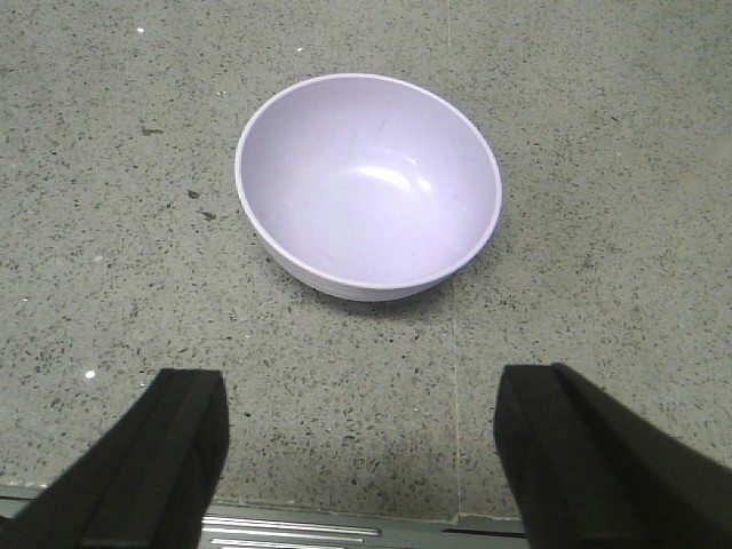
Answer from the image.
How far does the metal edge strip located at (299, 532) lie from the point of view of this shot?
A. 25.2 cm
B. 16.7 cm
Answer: A.
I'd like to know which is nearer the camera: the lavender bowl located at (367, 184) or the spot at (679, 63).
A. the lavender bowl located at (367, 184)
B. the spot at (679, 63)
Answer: A.
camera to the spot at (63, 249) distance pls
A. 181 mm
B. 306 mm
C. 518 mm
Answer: B.
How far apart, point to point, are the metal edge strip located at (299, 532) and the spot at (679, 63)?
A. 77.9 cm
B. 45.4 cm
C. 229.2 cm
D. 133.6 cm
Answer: B.
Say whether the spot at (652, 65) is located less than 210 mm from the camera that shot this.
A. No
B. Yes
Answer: A.
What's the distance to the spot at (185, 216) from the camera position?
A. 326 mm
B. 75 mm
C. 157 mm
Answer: A.
